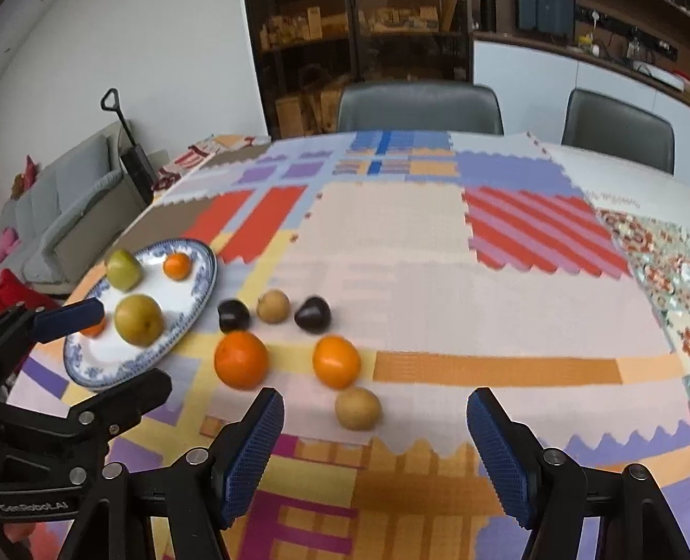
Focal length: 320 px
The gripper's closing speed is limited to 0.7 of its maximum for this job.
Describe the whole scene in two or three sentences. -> A table covered with a colourful patterned cloth holds several round, fruit-like items, some of them on an oval plate and others loose on the cloth. Black gripper parts with blue pads reach in from the bottom and left edges. Behind the table are dark chairs, a sofa, a cabinet with shelves and a white wall.
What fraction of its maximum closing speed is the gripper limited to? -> The gripper is limited to 0.7 of its maximum closing speed.
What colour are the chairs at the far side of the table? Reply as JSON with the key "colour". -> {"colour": "dark grey"}
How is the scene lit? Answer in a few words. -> Fairly bright, even indoor light
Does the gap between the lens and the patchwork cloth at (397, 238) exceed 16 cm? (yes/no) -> yes
